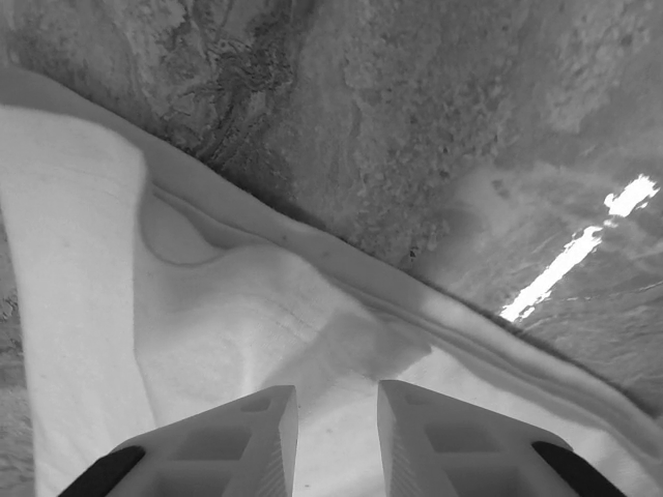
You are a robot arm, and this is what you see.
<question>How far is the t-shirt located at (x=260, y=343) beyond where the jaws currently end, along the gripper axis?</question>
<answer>approx. 2.3 cm</answer>
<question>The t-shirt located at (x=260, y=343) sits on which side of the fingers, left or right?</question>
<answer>left</answer>
